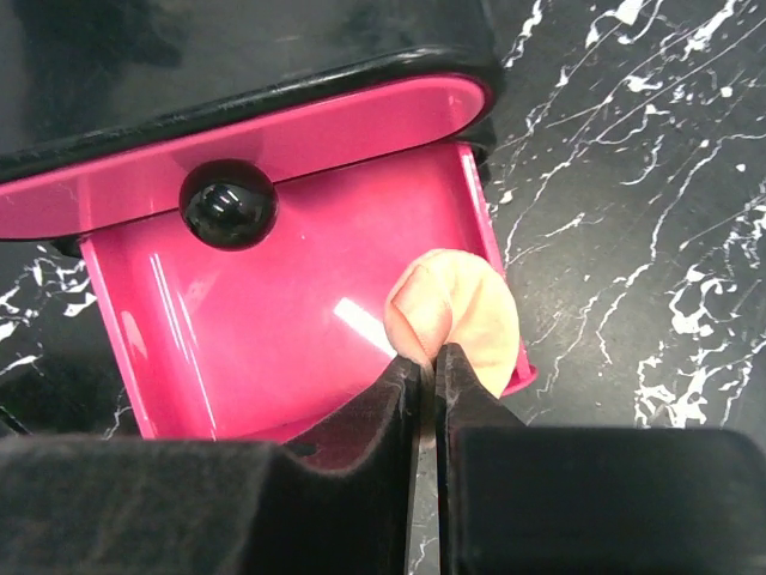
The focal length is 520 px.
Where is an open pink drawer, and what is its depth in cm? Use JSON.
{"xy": [247, 347], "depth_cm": 25.6}
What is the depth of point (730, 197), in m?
0.319
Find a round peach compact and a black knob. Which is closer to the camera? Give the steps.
Round peach compact: pixel (462, 314), depth ~ 14.0 cm
Black knob: pixel (229, 204), depth ~ 16.4 cm
Depths: 14.0 < 16.4
Answer: round peach compact
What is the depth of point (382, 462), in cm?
7.8
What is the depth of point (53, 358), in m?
0.324
